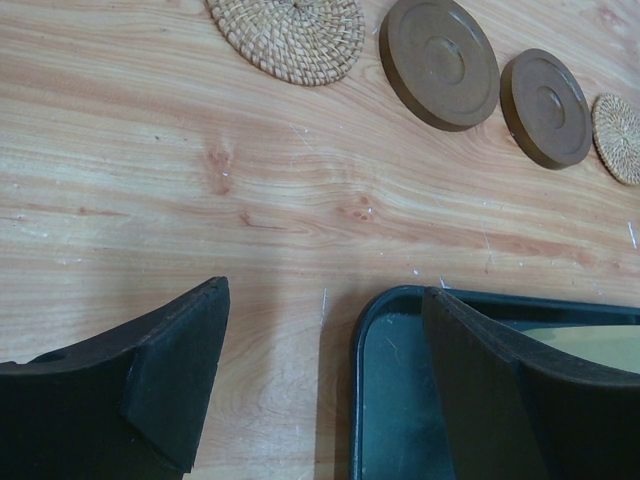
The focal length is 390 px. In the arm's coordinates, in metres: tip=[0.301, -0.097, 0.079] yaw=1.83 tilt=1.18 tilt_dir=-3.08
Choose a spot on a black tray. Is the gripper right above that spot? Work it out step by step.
Black tray: pixel (398, 435)
Spot straight below the gripper: (269, 307)
Offset right in the picture ≈ 0.083 m
Offset up in the picture ≈ -0.070 m
Picture right, in the arm's axes = (cos(yaw), sin(yaw)) = (cos(1.83), sin(1.83)) = (-0.256, 0.967)
Picture up, in the arm's axes = (-sin(yaw), cos(yaw)) = (-0.967, -0.256)
Move = offset right · picture right + offset up · picture up = 0.083 · (-0.256, 0.967) + (-0.070) · (-0.967, -0.256) = (0.046, 0.098) m
New position = tip + move = (0.301, -0.097) + (0.046, 0.098) = (0.347, 0.001) m
Length of the move = √(0.046² + 0.098²) = 0.108 m
Lined up (within 0.02 m)? 0.108 ≥ 0.02, so no
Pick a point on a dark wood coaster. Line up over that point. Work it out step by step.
Dark wood coaster: pixel (545, 109)
Spot straight below the gripper: (269, 307)
Offset right in the picture ≈ 0.234 m
Offset up in the picture ≈ 0.185 m
Picture right, in the arm's axes = (cos(yaw), sin(yaw)) = (cos(1.83), sin(1.83)) = (-0.256, 0.967)
Picture up, in the arm's axes = (-sin(yaw), cos(yaw)) = (-0.967, -0.256)
Move = offset right · picture right + offset up · picture up = 0.234 · (-0.256, 0.967) + 0.185 · (-0.967, -0.256) = (-0.239, 0.179) m
New position = tip + move = (0.301, -0.097) + (-0.239, 0.179) = (0.062, 0.082) m
Length of the move = √((-0.239)² + 0.179²) = 0.299 m
Lined up before the move (within 0.02 m)? 0.299 ≥ 0.02, so no
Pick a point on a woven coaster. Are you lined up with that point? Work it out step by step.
Woven coaster: pixel (305, 42)
Spot straight below the gripper: (269, 307)
Offset right in the picture ≈ 0.008 m
Offset up in the picture ≈ 0.164 m
Picture right, in the arm's axes = (cos(yaw), sin(yaw)) = (cos(1.83), sin(1.83)) = (-0.256, 0.967)
Picture up, in the arm's axes = (-sin(yaw), cos(yaw)) = (-0.967, -0.256)
Move = offset right · picture right + offset up · picture up = 0.008 · (-0.256, 0.967) + 0.164 · (-0.967, -0.256) = (-0.161, -0.034) m
New position = tip + move = (0.301, -0.097) + (-0.161, -0.034) = (0.140, -0.131) m
Length of the move = √((-0.161)² + (-0.034)²) = 0.165 m
Lined up (within 0.02 m)? 0.165 ≥ 0.02, so no
